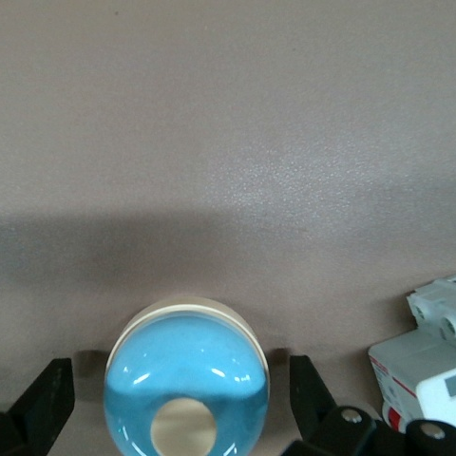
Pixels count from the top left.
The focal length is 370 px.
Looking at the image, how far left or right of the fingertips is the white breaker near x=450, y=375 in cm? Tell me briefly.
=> That's 8.9 centimeters right.
